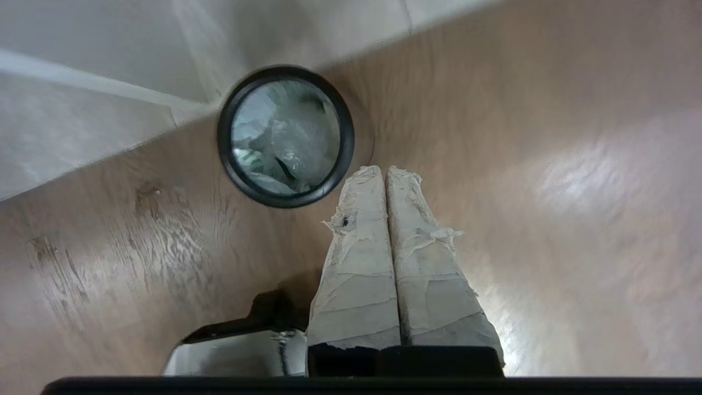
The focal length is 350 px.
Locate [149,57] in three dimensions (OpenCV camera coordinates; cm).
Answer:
(-39.0, -27.6, 67.9)

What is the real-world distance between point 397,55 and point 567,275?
2.111ft

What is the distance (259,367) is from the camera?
65.5 cm

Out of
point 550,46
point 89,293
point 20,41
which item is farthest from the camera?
point 89,293

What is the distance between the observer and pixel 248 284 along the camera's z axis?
906 mm

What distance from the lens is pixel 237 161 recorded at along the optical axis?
0.536 meters

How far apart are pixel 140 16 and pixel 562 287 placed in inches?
42.68

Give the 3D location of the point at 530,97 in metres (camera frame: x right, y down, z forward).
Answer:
(0.390, -0.225, 0.772)

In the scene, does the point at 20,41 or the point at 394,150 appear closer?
the point at 20,41

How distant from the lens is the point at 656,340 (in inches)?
32.75

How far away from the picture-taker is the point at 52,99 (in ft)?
2.963

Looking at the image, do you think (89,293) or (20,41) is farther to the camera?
(89,293)

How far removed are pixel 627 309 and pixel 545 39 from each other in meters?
0.648

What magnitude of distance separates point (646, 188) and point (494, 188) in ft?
1.101

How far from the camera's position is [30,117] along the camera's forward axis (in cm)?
91.6

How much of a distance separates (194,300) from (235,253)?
18.2cm

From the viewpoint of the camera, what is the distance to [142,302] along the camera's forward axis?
95.1cm

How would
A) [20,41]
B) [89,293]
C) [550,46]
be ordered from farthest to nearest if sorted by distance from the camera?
[89,293] → [550,46] → [20,41]

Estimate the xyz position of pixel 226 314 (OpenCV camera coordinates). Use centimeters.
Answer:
(-32.8, 29.8, 92.7)

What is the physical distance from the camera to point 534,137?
2.564 ft

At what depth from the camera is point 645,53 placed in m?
0.741

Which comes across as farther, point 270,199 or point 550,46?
point 550,46

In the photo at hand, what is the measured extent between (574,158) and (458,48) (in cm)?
35.4
